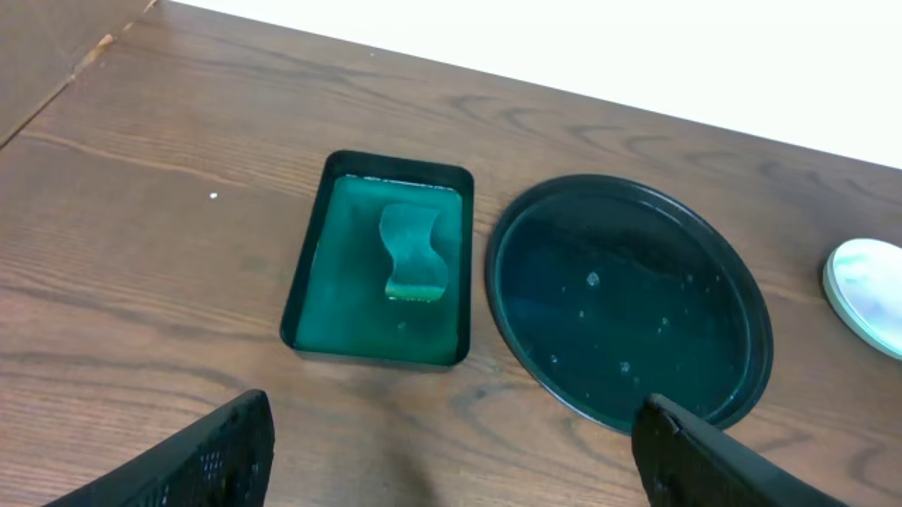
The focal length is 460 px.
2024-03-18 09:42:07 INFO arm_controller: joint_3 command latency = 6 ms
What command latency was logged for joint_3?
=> 6 ms
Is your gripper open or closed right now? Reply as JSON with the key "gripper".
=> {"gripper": "open"}
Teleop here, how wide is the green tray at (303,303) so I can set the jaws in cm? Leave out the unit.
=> 19.5
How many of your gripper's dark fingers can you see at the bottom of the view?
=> Two of my gripper's fingers are visible.
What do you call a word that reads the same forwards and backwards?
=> A palindrome
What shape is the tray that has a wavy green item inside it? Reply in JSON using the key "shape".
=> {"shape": "rectangular"}
